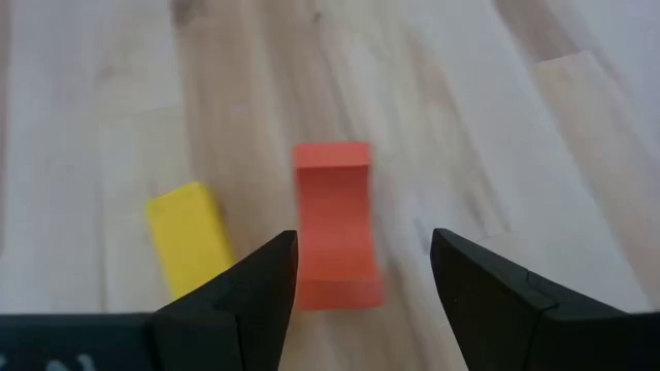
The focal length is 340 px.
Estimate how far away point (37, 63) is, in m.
0.175
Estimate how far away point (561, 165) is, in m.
0.153
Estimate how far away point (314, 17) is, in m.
0.181
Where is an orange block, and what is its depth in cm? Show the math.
Position in the image: (340, 282)
Endpoints: (334, 144), (340, 308)
Size in pixels = √((340 − 334)² + (308 − 144)²) = 164 px
True size ≈ 6.5 cm
Distance from the camera = focal length × true size ÷ size in pixels = 340 × 6.5 ÷ 164 = 13.5 cm
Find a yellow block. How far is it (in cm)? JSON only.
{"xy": [189, 232], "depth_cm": 13.2}
